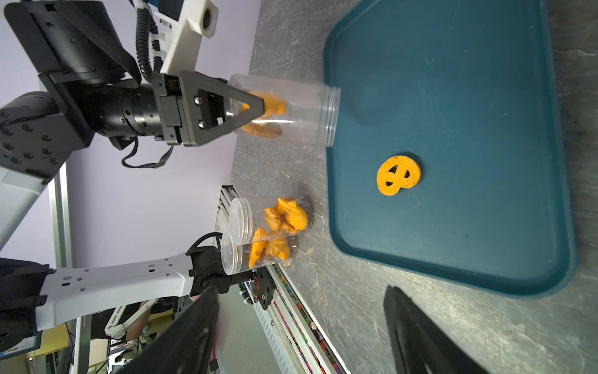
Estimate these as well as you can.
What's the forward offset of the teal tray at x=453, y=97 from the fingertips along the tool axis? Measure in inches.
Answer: 5.8in
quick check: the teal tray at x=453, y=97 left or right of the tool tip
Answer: Right
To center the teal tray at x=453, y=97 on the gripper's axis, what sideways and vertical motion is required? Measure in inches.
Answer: 5.6in right, then 2.6in up
